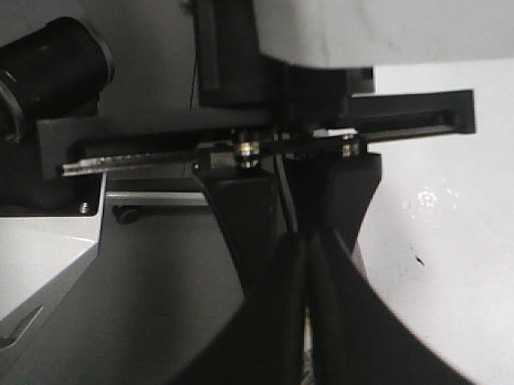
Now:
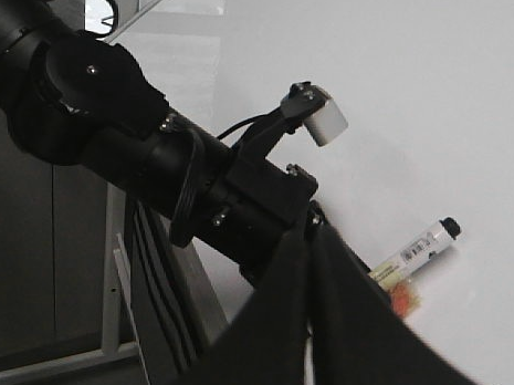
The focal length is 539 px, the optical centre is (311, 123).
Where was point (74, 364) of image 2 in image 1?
[195, 199]
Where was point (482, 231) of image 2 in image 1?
out of view
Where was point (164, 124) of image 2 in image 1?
moved
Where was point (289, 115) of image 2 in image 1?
moved
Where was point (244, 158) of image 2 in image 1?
moved
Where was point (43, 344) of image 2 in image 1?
[171, 176]
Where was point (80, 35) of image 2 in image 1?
moved
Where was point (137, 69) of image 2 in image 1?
moved
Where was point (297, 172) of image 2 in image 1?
moved
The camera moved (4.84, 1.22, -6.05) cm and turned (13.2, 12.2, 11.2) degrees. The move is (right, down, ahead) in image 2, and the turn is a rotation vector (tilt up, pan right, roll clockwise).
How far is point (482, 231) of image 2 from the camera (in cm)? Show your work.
Same point in image 1: out of view, so can't triangulate
Depth ~ 36.2 cm
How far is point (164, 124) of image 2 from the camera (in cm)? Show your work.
Same point in image 1: it moved, so can't triangulate
Depth ~ 29.9 cm
